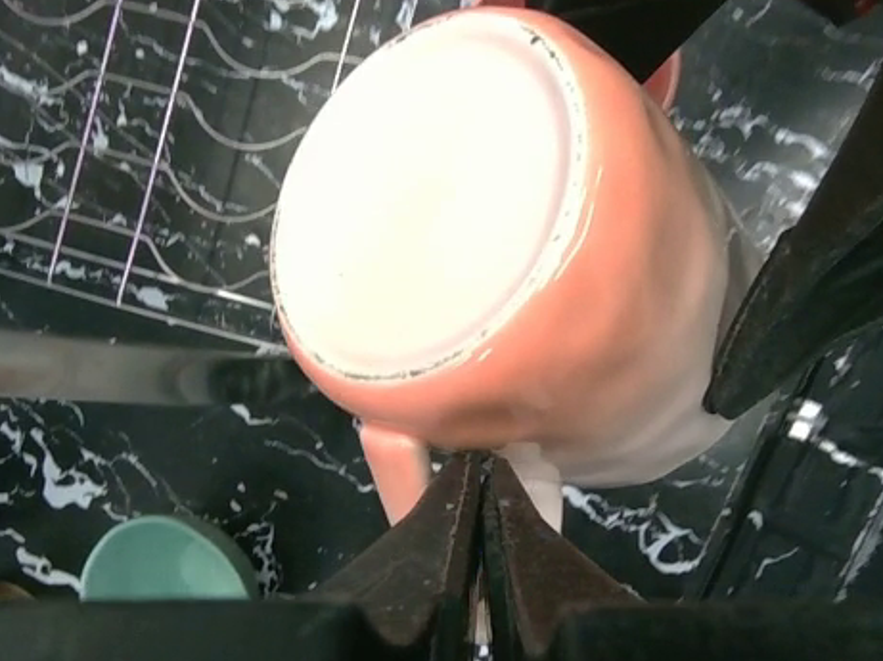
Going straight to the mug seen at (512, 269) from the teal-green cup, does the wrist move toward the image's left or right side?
right
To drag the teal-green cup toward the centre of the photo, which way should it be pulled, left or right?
right
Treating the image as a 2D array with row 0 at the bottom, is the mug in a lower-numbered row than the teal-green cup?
no
